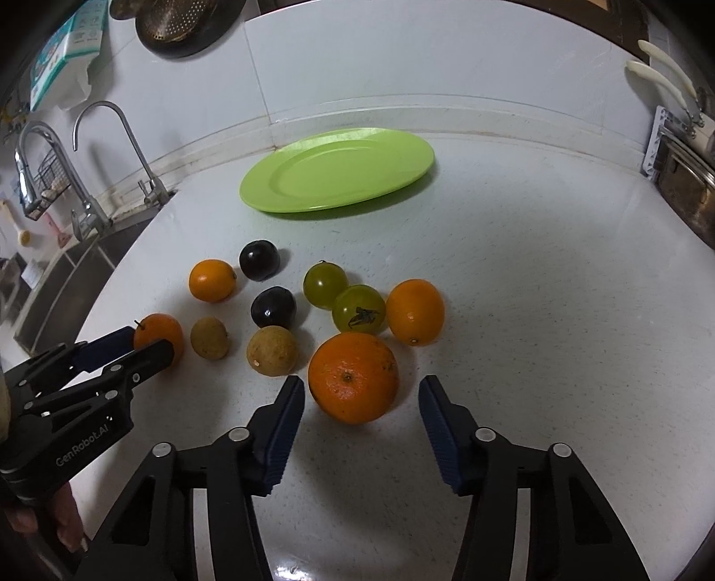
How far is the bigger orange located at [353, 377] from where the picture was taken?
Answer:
Estimated at 4.2 inches.
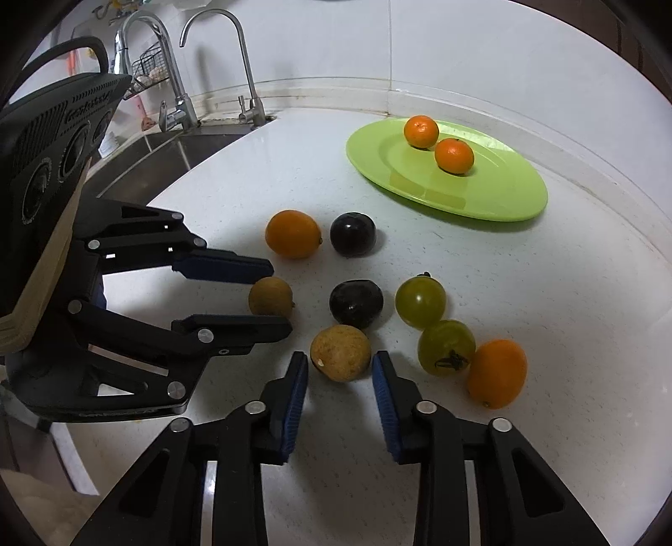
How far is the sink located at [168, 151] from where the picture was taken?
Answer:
Estimated at 18.9 inches.
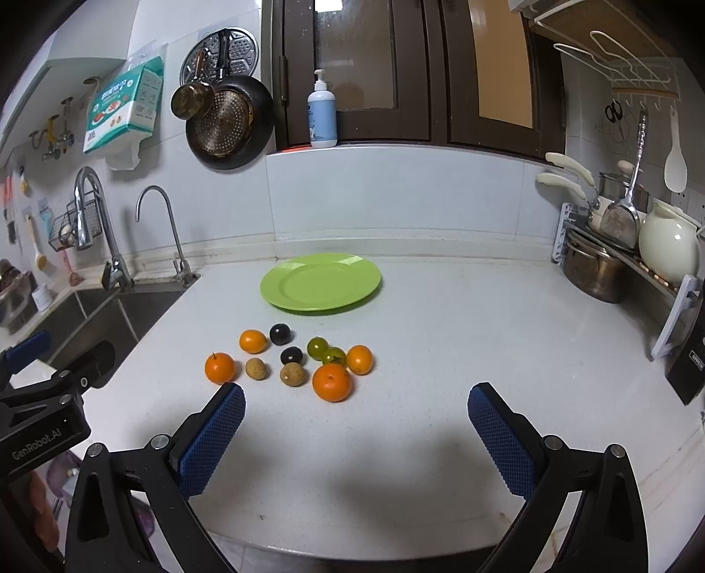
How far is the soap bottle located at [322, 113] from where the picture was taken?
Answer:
Estimated at 17.9 inches.
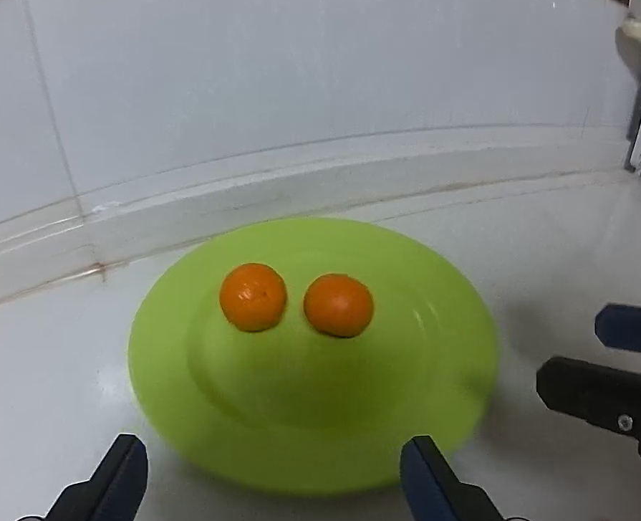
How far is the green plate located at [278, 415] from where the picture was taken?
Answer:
Estimated at 8.5 inches.
